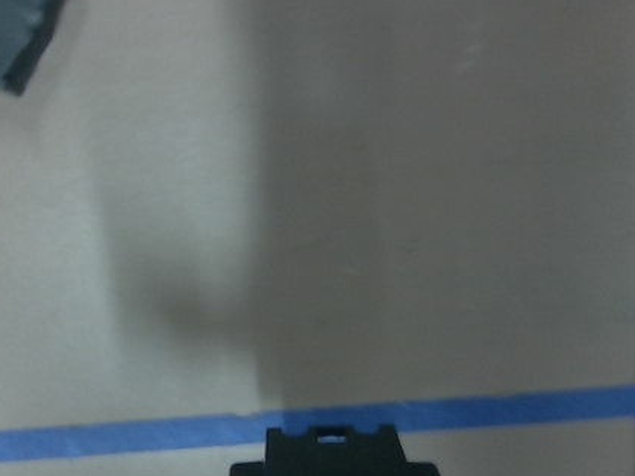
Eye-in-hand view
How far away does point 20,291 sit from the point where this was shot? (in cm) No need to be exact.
19 centimeters from the camera.
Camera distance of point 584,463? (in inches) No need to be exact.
I'd estimate 8 inches.
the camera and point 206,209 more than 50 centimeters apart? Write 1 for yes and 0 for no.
0
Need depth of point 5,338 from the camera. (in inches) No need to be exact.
8 inches from the camera.
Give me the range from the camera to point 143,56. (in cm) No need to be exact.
About 18 centimeters.
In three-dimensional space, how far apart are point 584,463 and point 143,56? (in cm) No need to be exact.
Roughly 17 centimeters in a straight line.
